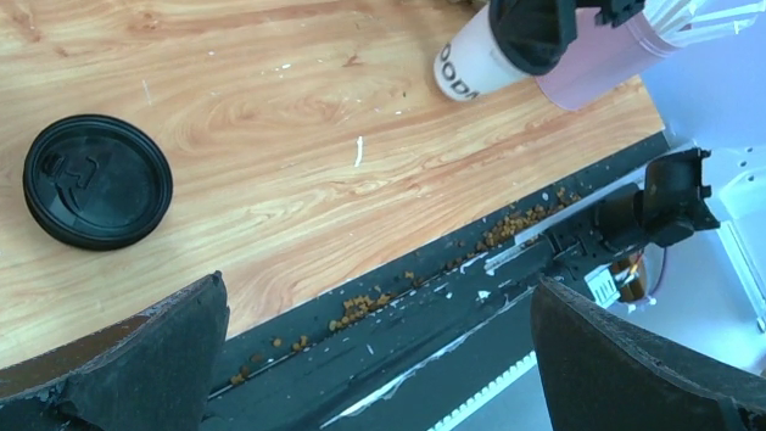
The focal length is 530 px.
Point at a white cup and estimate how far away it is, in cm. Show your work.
Location: (475, 70)
Edges: (458, 33), (490, 91)
Span in pixels = sqrt((490 - 458)**2 + (91 - 33)**2) = 66 px
True span ~ 6.4 cm
Depth = focal length * true span / span in pixels = 530 * 6.4 / 66 = 51.4 cm
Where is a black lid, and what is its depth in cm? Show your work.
Location: (95, 171)
Edges: (98, 115), (98, 250)
Span in pixels = 250 - 115 = 135 px
True span ~ 9.5 cm
Depth = focal length * true span / span in pixels = 530 * 9.5 / 135 = 37.3 cm
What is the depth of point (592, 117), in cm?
73.0
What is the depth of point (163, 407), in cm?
10.4
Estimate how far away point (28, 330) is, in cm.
34.9
